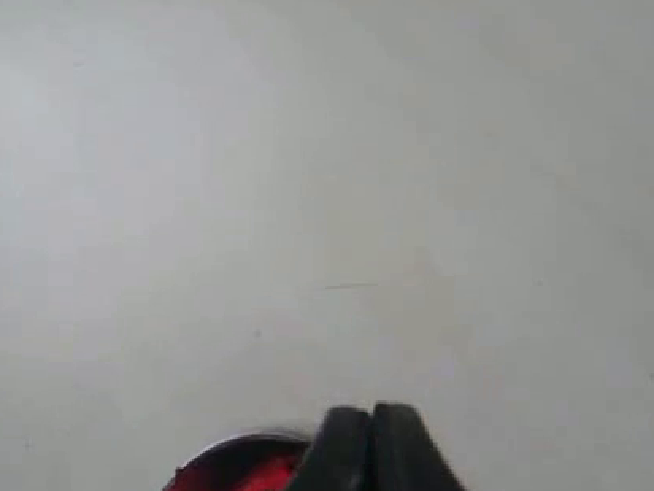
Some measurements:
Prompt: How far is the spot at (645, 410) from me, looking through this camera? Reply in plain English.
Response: Around 27.9 cm.

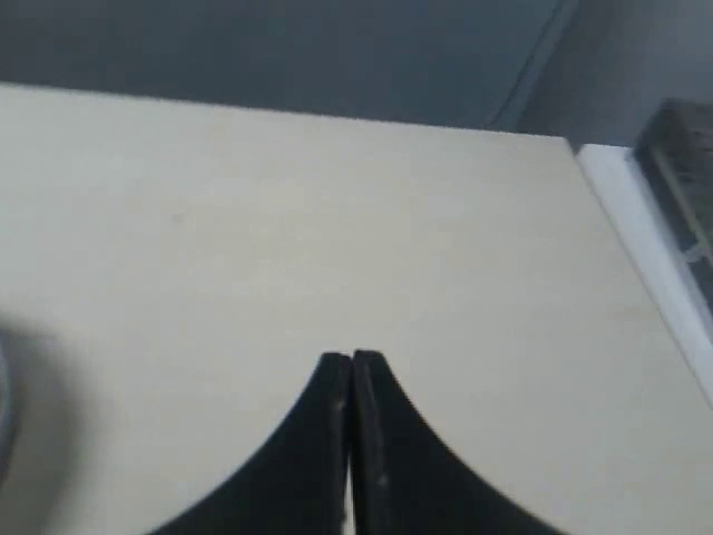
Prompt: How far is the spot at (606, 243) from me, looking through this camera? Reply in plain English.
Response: Around 58.4 cm.

